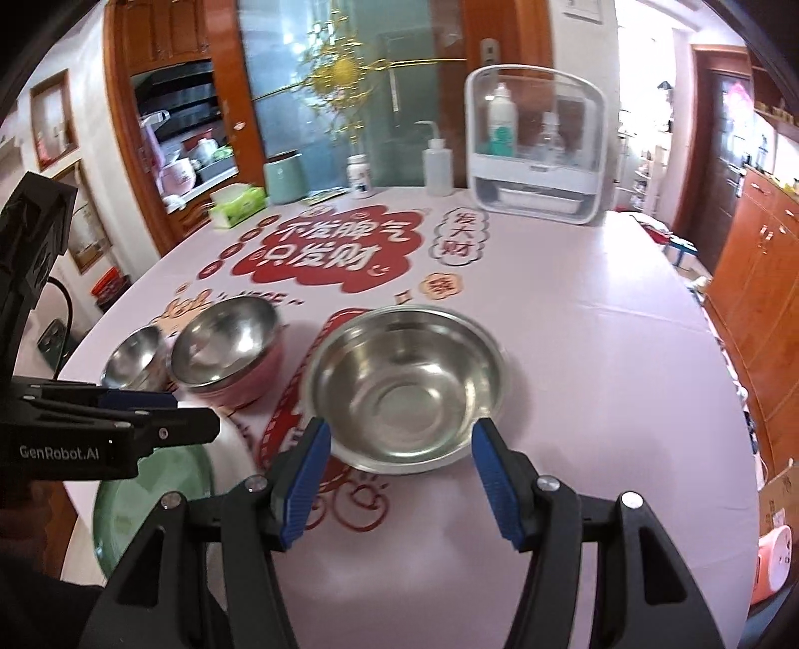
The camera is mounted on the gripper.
> Tell me how wide the wide steel bowl is.
(1) 24 centimeters
(2) 14 centimeters
(3) 65 centimeters
(4) 39 centimeters
2
> Estimate the camera's range to the pink printed tablecloth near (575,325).
(1) 61 centimeters
(2) 30 centimeters
2
> What distance is the wide steel bowl from the camera at?
(1) 42 centimeters
(2) 27 centimeters
(3) 66 centimeters
(4) 17 centimeters
2
